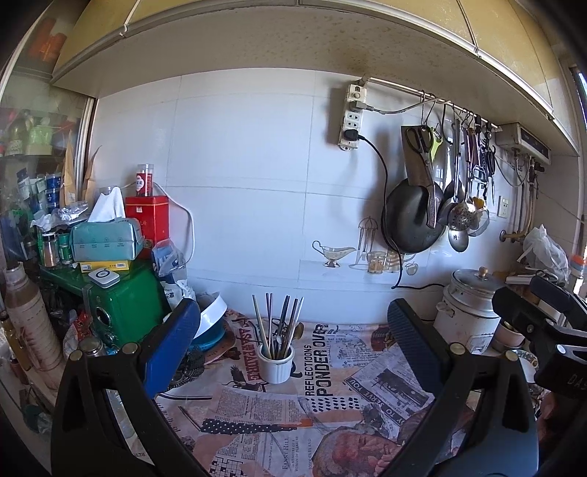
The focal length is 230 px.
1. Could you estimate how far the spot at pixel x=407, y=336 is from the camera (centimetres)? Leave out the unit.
8.9
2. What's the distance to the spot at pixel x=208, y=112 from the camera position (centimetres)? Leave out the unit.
57.4
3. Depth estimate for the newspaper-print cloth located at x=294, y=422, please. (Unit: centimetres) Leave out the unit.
37.3
